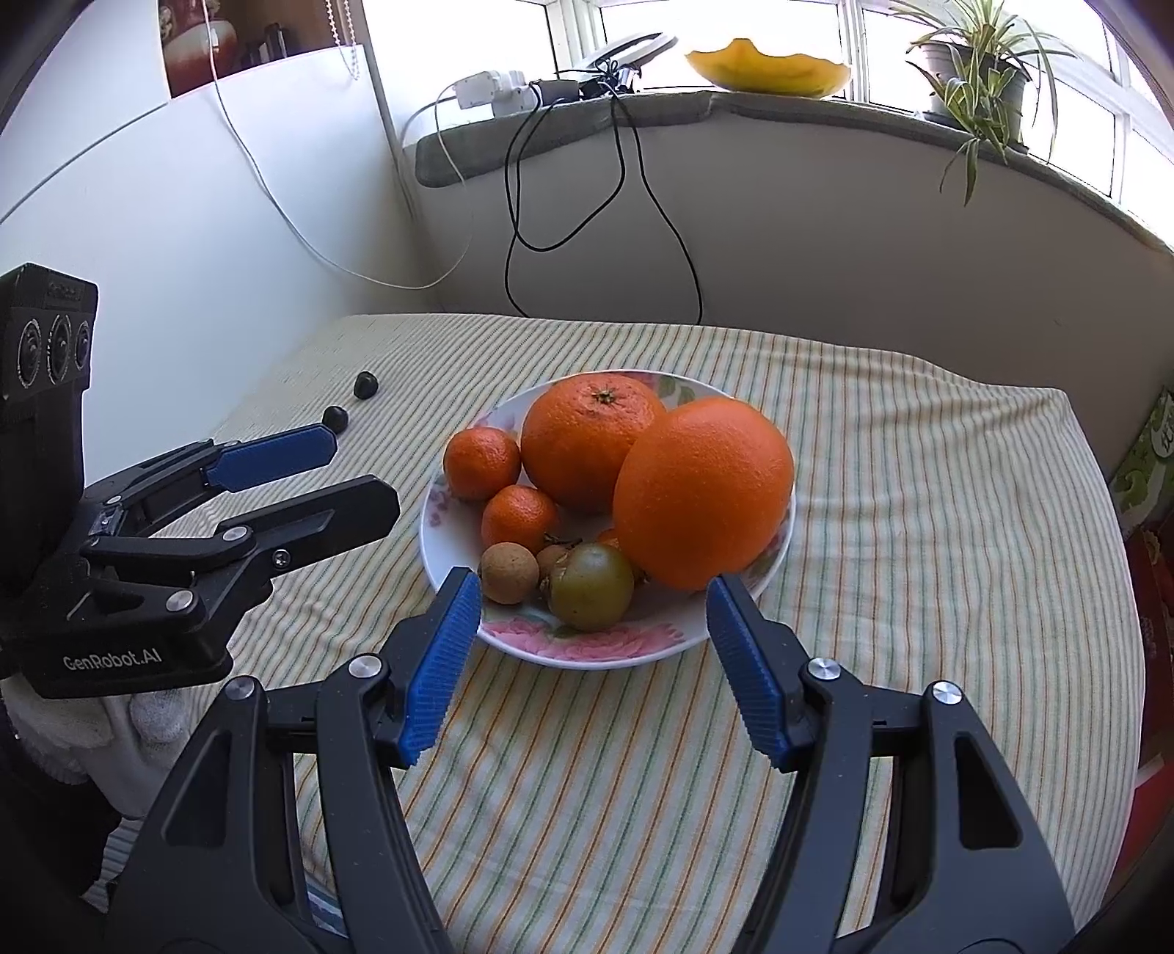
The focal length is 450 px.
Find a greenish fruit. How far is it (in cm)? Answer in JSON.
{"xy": [591, 588], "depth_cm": 15.9}
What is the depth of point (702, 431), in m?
0.152
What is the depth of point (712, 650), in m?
0.172
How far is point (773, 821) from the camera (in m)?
0.117
